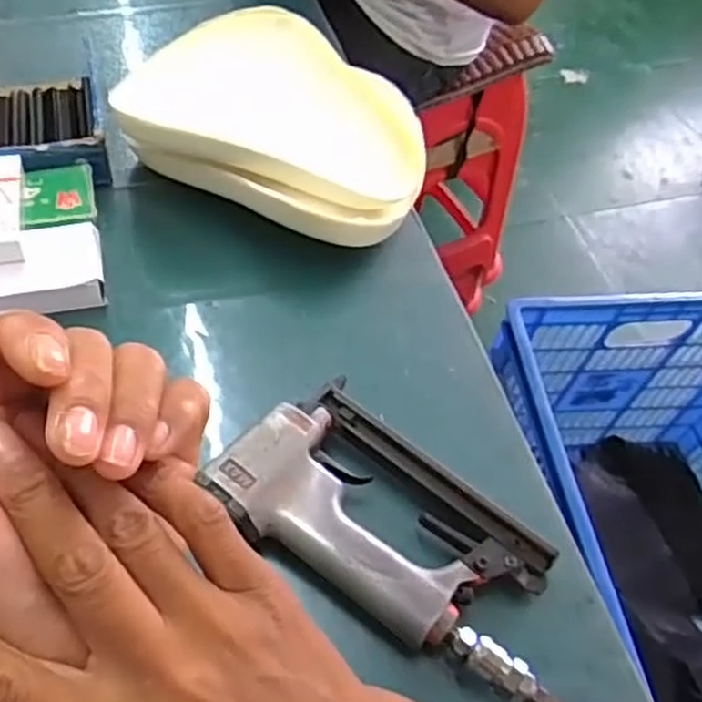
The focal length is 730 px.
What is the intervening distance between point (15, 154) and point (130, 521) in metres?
0.471

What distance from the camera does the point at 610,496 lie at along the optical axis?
1411 mm

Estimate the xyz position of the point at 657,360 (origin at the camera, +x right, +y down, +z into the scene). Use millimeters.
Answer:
(468, 19, 1232)

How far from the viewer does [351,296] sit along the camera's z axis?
1.964ft

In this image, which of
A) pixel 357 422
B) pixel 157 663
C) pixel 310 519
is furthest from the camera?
pixel 357 422

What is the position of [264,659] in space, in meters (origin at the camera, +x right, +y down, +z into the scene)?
(-0.025, 0.084, 0.192)

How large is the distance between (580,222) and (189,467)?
1.784 meters

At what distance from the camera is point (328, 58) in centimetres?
62.9

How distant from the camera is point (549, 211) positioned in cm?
195.9

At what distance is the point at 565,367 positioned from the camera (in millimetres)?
1202

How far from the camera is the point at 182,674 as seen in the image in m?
0.179

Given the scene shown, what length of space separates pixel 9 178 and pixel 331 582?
1.280 ft

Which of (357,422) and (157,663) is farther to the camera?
(357,422)

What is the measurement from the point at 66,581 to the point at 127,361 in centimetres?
6.4

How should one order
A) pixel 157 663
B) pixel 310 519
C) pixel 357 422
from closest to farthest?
1. pixel 157 663
2. pixel 310 519
3. pixel 357 422

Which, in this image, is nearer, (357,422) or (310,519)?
(310,519)

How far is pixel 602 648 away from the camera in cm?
44.8

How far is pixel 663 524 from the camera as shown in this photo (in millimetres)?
1355

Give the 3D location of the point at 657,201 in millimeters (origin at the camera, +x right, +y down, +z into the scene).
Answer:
(723, -356, 1929)

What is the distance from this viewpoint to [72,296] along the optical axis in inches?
20.95

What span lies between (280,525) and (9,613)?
260mm

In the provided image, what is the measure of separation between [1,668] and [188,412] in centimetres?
8.5
